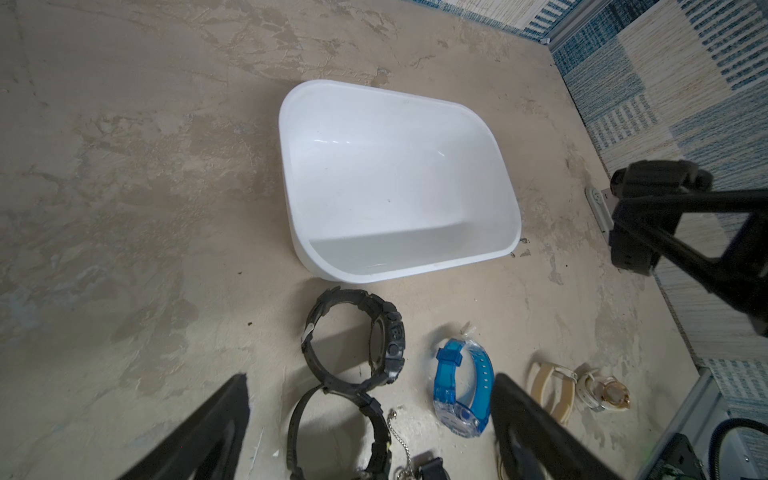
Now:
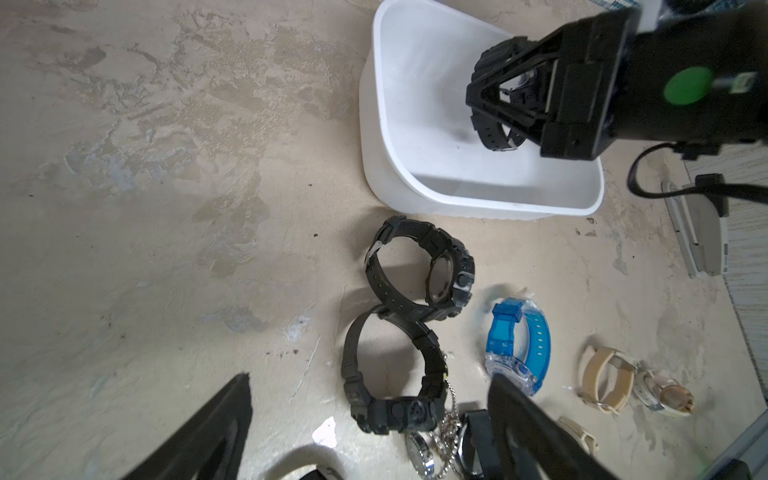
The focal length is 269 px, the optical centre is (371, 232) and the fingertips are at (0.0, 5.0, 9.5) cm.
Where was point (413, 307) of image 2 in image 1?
[348, 386]
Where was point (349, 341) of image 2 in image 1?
[291, 430]
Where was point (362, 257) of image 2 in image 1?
[301, 334]
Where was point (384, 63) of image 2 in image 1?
[302, 141]
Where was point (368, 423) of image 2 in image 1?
out of view
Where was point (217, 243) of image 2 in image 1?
[141, 359]
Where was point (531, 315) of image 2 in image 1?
[474, 351]
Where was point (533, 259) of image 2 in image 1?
[472, 291]
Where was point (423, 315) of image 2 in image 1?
[363, 387]
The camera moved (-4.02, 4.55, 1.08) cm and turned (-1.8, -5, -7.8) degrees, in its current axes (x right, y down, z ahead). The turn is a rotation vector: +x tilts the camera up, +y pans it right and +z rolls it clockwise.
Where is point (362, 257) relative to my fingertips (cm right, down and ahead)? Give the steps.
In image 1: (301, 334)
Lens distortion: small, but non-square pixels can throw off triangulation
Depth: about 21.7 cm
Right of the camera = (x - centre x) * depth / focal length = (362 - 371) * 21.7 / 269 = -0.7 cm
Down from the camera = (y - centre y) * depth / focal length = (257 - 232) * 21.7 / 269 = 2.0 cm
From the fingertips = (right, down, depth) - fingertips = (-0.7, 2.0, 21.7) - (0.0, 5.0, 9.5) = (-0.7, -3.0, 12.2) cm
Is that point where the fingertips would close? no
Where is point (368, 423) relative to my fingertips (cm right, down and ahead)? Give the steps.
In image 1: out of view, so can't triangulate
Depth: about 15.8 cm
Right of the camera: about -0.2 cm
Down from the camera: about 10.5 cm
From the fingertips = (right, down, depth) - fingertips = (-0.2, 10.5, 15.8) - (0.0, 5.0, 9.5) = (-0.2, 5.5, 6.3) cm
Is that point where the fingertips would close? no
